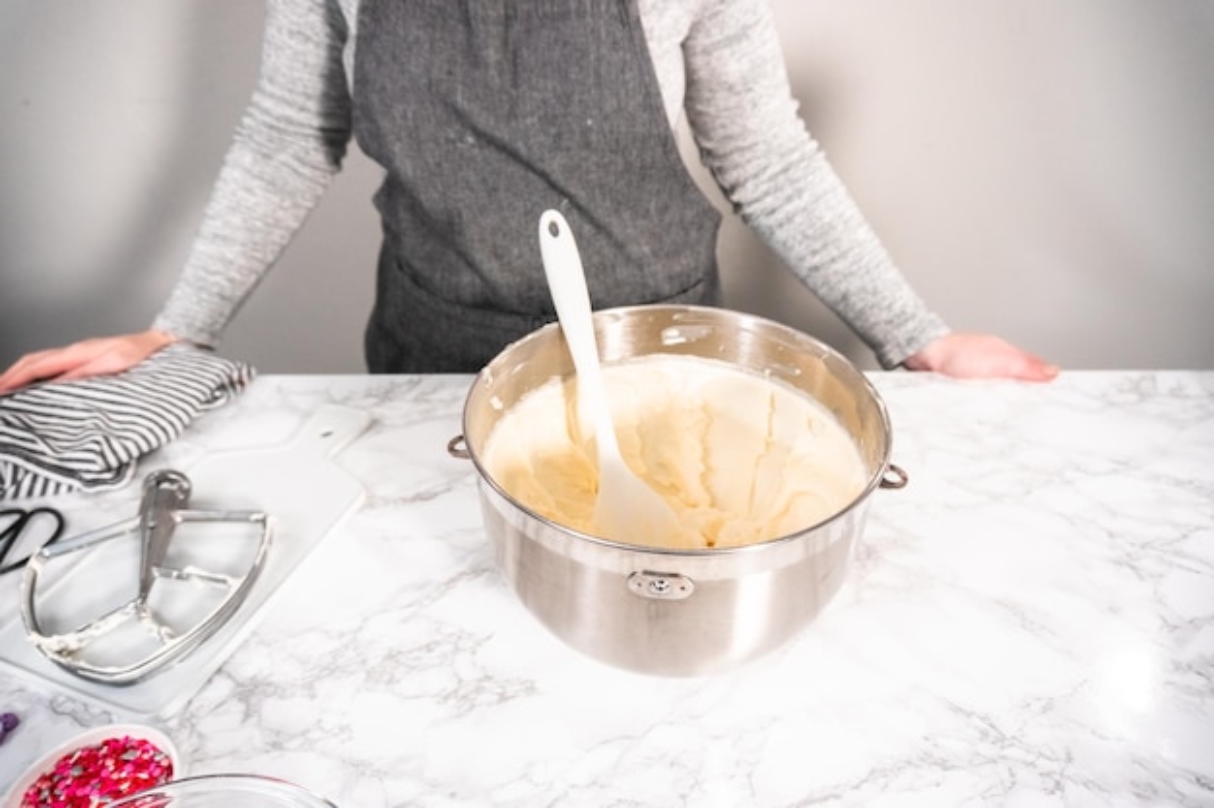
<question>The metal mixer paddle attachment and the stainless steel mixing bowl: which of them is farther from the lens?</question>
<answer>metal mixer paddle attachment</answer>
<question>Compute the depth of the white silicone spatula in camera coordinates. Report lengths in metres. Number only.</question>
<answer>0.687</answer>
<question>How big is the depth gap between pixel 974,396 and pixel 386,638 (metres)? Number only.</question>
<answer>0.195</answer>
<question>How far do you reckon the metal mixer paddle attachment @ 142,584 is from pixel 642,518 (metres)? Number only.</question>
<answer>0.281</answer>
